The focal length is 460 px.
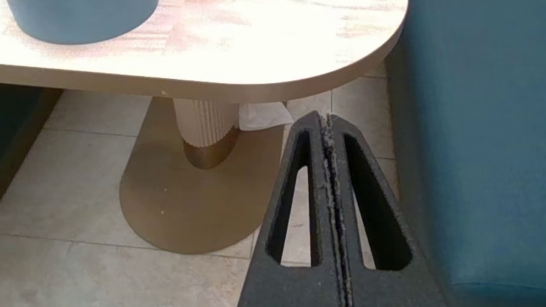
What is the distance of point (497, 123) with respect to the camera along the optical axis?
0.710 metres

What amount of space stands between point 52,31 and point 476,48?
724 mm

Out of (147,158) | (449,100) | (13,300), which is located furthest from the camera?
(147,158)

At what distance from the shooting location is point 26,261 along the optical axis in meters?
0.992

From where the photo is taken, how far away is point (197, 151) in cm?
113.8

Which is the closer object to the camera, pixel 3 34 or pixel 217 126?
pixel 3 34

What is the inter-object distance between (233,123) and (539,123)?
2.269 feet

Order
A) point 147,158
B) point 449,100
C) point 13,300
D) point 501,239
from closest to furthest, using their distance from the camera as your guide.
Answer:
point 501,239, point 449,100, point 13,300, point 147,158

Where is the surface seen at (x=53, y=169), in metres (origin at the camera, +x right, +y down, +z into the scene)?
(-0.551, 0.040, 1.148)

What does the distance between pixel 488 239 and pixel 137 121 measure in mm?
951

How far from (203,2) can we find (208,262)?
71.6 centimetres

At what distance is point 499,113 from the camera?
72.3cm

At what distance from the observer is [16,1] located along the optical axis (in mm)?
339

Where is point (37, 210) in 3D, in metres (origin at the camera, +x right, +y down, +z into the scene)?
(-0.552, 0.133, 1.072)

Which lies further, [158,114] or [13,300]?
[158,114]

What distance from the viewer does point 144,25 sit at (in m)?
0.375

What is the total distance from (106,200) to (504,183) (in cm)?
85.9

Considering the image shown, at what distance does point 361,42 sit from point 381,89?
1020 mm

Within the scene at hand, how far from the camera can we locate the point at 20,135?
1.104 metres

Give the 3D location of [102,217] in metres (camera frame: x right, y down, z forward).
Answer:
(-0.397, 0.149, 1.066)

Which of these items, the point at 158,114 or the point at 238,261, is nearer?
the point at 238,261

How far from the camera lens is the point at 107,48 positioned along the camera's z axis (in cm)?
35.7

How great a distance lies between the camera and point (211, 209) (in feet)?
3.607
